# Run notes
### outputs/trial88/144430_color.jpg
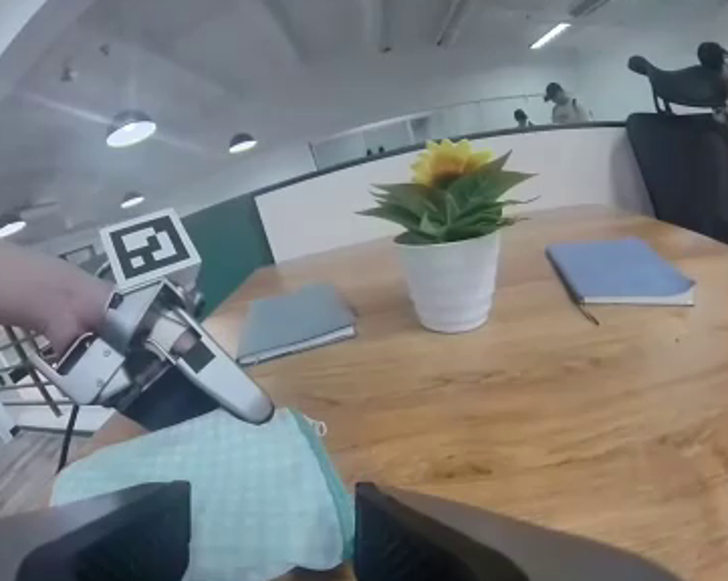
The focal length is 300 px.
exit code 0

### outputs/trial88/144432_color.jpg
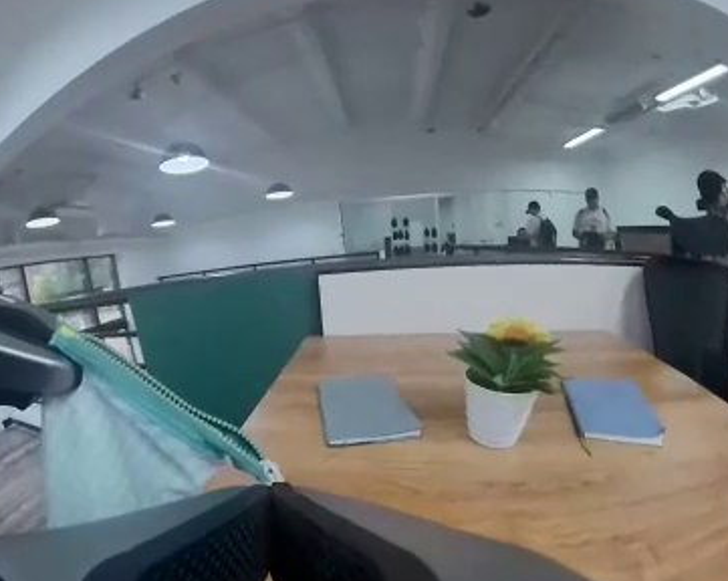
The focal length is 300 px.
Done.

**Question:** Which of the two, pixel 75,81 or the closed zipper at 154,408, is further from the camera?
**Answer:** pixel 75,81

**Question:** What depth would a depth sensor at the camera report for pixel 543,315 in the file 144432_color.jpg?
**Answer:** approx. 94.8 cm

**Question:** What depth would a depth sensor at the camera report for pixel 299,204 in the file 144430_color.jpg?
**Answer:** approx. 82.8 cm

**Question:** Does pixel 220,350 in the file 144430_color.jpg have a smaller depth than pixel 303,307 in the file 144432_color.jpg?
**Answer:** yep

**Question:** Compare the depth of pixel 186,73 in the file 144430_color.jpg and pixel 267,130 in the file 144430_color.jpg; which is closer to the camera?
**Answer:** pixel 186,73 in the file 144430_color.jpg

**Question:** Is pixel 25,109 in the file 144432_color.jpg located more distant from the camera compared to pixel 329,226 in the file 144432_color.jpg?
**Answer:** nope

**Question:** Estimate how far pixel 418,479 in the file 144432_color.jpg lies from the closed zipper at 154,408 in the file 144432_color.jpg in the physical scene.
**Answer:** approx. 34.0 cm

